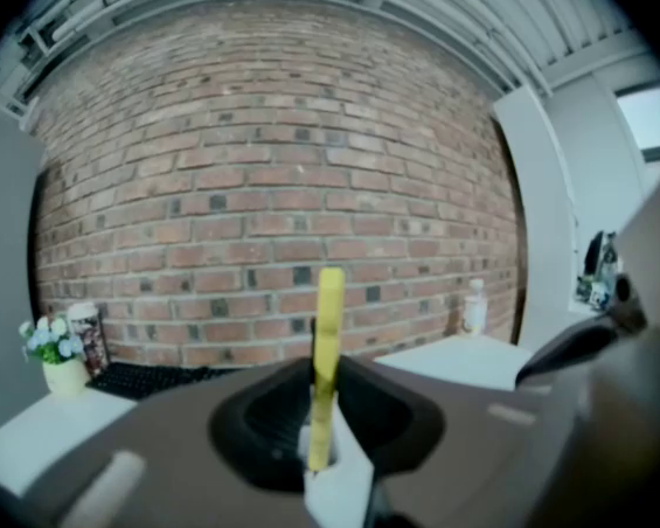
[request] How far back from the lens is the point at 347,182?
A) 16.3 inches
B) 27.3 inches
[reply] A) 16.3 inches
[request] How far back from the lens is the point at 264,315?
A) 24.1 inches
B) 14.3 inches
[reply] B) 14.3 inches
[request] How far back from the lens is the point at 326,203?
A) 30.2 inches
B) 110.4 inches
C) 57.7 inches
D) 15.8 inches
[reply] D) 15.8 inches
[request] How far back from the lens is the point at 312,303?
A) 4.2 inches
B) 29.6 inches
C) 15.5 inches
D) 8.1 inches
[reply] C) 15.5 inches
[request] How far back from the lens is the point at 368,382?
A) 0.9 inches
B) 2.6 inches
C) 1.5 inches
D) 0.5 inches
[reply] B) 2.6 inches
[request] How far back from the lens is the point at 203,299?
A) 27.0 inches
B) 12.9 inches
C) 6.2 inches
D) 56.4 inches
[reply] B) 12.9 inches
